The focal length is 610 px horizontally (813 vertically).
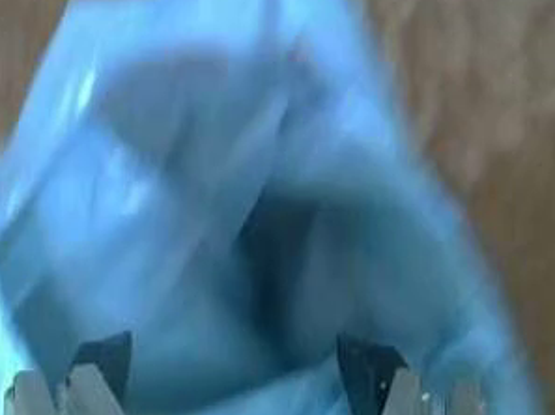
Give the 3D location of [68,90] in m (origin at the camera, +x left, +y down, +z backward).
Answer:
(0.077, -0.032, -0.213)

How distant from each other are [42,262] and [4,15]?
339mm

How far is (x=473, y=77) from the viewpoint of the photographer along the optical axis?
1.823ft

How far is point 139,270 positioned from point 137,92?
50mm

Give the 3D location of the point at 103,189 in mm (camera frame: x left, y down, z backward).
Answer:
(65, -5, -220)

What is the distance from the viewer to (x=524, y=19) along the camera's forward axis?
571 mm

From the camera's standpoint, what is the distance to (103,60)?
0.722 feet

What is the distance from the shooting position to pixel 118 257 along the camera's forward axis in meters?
0.22

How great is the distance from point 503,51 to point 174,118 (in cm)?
41.9

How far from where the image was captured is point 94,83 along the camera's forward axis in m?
0.22

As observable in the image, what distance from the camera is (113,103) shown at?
0.719ft

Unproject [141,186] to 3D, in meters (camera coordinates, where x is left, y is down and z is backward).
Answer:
(0.052, -0.006, -0.227)

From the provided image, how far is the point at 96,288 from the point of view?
220 mm

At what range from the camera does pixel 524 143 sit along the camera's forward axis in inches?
21.91

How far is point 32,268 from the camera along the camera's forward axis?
0.21 m
